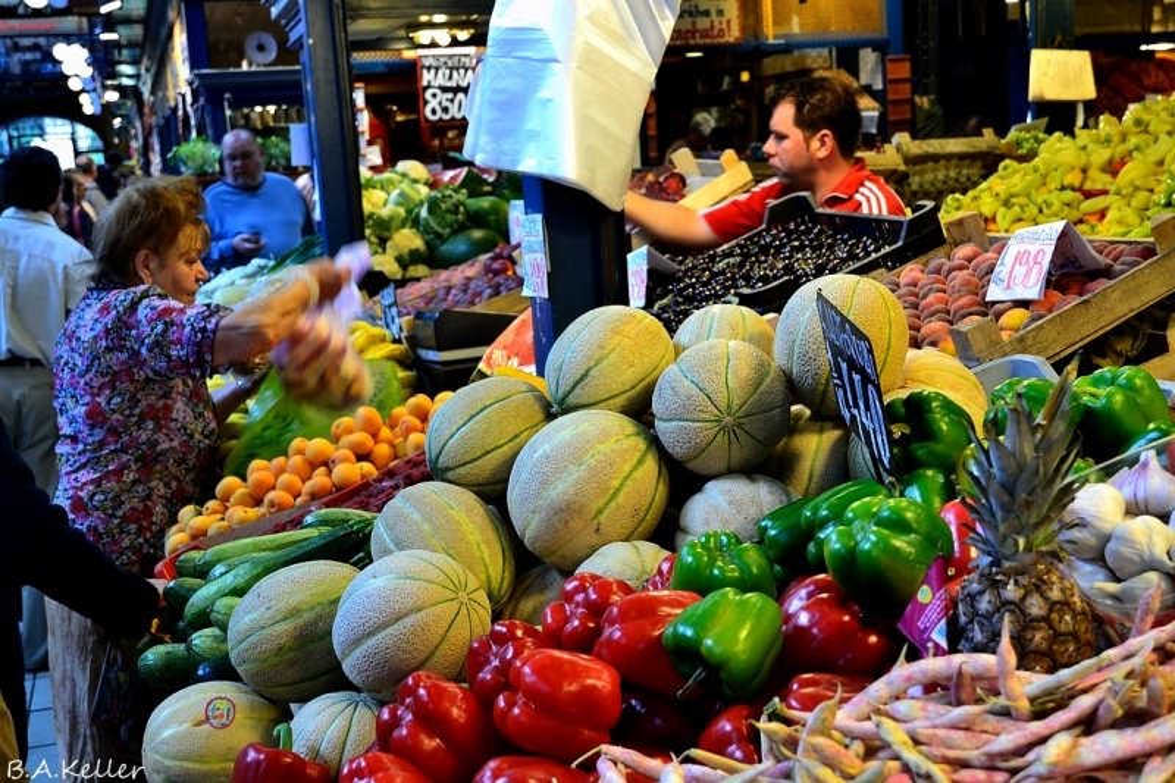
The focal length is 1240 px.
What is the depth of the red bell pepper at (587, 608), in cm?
176.8
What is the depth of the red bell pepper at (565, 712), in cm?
153.3
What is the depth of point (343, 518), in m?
2.99
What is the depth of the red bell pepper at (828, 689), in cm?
146.5
